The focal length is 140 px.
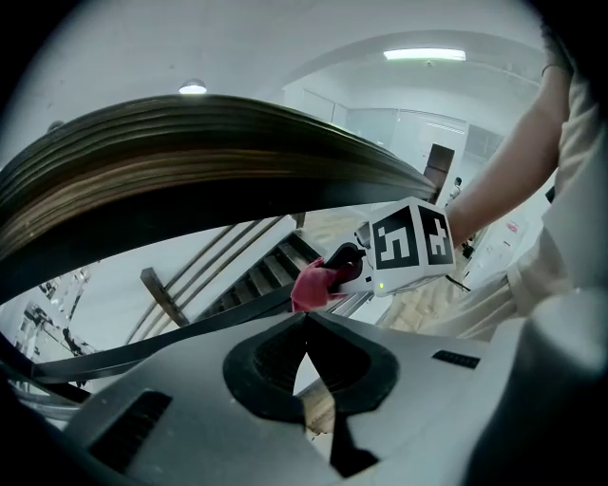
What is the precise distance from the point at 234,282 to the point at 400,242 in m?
2.277

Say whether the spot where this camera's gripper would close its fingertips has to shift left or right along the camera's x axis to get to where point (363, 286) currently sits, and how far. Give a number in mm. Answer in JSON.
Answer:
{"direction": "right", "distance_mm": 72}

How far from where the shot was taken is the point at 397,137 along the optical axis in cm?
220.8

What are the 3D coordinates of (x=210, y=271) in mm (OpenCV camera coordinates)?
(-1292, 390, 1701)

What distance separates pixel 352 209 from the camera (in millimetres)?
3588

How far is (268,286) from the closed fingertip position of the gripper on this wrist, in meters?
1.839

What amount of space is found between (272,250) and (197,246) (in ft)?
3.270

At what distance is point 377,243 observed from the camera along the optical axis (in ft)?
0.489

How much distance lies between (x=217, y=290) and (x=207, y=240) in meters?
0.853

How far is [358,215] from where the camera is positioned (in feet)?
10.795

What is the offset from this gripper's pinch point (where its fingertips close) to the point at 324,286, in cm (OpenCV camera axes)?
(2.0, 1.7, 11.6)

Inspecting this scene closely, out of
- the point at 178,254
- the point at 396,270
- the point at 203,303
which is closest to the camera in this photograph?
the point at 396,270

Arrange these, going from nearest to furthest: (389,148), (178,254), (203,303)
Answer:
1. (178,254)
2. (203,303)
3. (389,148)

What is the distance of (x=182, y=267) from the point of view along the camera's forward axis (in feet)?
4.724

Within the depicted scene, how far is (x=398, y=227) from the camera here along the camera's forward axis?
0.125 metres

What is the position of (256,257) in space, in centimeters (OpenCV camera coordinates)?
(-73.3, 21.8, 203.9)

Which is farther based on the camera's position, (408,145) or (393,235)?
(408,145)

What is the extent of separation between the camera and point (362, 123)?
265.5 centimetres

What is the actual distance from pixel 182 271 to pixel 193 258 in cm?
23.7

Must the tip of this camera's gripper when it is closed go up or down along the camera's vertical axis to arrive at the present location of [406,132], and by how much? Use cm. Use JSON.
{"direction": "up", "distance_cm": 219.6}

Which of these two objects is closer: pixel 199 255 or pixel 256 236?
pixel 199 255

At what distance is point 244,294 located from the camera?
1810 mm

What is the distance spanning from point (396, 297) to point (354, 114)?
12.886 feet

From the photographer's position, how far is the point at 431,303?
1285mm

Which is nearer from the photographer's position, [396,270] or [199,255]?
[396,270]

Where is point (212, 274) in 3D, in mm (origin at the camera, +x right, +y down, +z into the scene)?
(-1288, 436, 1735)

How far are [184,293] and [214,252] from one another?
790 mm
